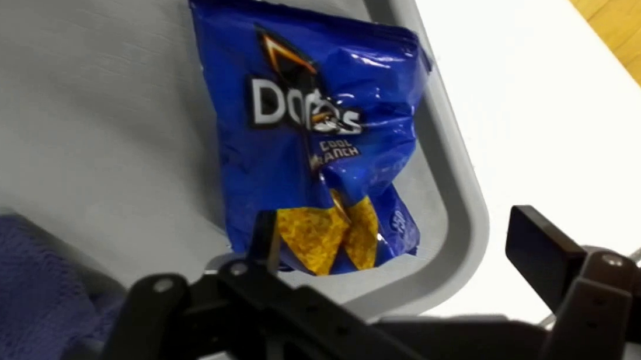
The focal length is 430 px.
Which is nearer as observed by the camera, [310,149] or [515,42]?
[310,149]

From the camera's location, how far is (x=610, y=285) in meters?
0.102

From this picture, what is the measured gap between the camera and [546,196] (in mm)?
269

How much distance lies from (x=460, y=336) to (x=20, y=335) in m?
0.207

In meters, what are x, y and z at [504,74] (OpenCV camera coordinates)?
(0.102, -0.058, 0.237)

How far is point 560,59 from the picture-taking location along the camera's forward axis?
236 mm

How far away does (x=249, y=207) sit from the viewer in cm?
20.8

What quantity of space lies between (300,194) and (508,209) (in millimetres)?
150

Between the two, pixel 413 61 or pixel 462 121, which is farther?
pixel 462 121

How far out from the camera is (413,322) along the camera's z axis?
0.093 meters

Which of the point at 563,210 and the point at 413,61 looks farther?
the point at 563,210

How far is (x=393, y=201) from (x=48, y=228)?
20.1cm

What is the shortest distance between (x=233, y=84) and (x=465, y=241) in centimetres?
16.7

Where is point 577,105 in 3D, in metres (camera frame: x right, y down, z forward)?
(0.147, -0.043, 0.247)

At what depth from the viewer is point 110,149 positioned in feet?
0.769

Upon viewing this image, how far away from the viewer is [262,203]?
7.97 inches

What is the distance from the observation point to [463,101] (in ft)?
0.791

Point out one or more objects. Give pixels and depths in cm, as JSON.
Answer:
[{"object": "grey tray", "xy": [105, 105], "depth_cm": 22.5}]
